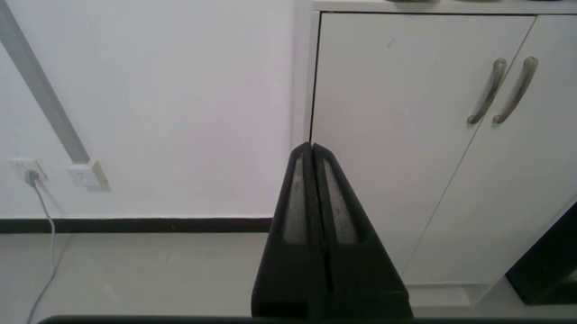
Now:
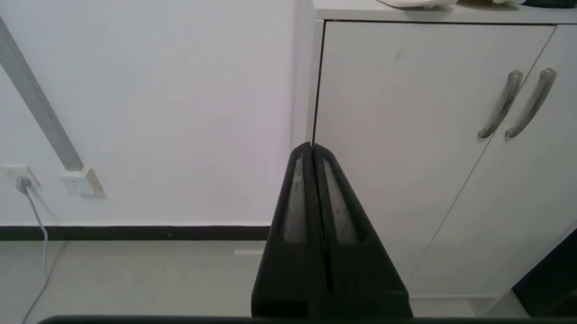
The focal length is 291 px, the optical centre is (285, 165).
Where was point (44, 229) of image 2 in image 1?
[52, 221]
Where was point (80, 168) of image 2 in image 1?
[87, 161]
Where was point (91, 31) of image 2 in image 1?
[98, 27]
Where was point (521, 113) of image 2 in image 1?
[507, 100]
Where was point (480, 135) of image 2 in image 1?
[469, 121]
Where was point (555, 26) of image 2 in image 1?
[536, 16]
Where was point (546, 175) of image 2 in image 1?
[534, 160]
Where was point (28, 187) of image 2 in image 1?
[36, 180]
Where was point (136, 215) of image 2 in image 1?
[140, 208]
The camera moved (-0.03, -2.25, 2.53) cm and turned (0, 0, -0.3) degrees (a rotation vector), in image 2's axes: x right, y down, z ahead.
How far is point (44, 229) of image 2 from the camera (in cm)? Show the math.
Same point in image 1: (52, 221)
Lens distortion: small
Without the rotation = (52, 221) rotated by (0, 0, 0.3) degrees = (52, 220)
Shift in y = 220 - 229 = -9 px, too small to triangulate
Estimated depth ≈ 92.0 cm
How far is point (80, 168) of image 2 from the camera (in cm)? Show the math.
Same point in image 1: (87, 161)
Lens distortion: small
Without the rotation = (87, 161) rotated by (0, 0, 0.3) degrees = (87, 160)
Shift in y = 160 - 168 = -8 px, too small to triangulate
Estimated depth ≈ 79.5 cm
